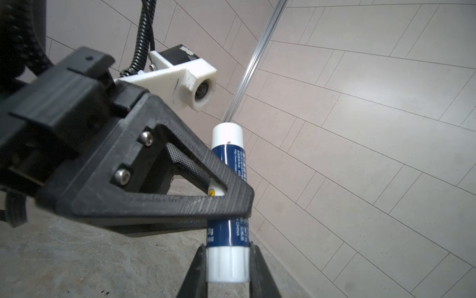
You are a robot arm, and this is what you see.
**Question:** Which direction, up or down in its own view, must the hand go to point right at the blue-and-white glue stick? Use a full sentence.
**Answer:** In the wrist camera frame, the gripper points at the blue-and-white glue stick by going up.

